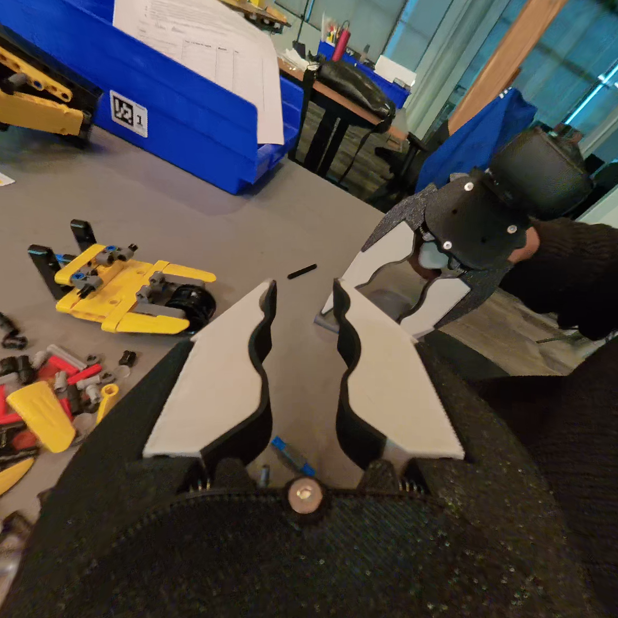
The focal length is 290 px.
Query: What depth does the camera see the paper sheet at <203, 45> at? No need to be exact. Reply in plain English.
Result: Along the camera's viewing axis, the paper sheet at <203, 45> is 41 centimeters out.
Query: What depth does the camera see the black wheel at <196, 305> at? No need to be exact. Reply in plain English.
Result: Along the camera's viewing axis, the black wheel at <196, 305> is 19 centimeters out.
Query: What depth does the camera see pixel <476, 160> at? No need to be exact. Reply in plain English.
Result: Along the camera's viewing axis, pixel <476, 160> is 152 centimeters out.
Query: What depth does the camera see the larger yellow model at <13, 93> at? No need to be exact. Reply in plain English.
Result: Along the camera's viewing axis, the larger yellow model at <13, 93> is 22 centimeters out.
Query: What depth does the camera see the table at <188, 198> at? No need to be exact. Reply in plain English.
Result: Along the camera's viewing axis, the table at <188, 198> is 32 centimeters out.
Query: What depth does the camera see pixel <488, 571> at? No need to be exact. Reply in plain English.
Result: Along the camera's viewing axis, pixel <488, 571> is 4 centimeters out.
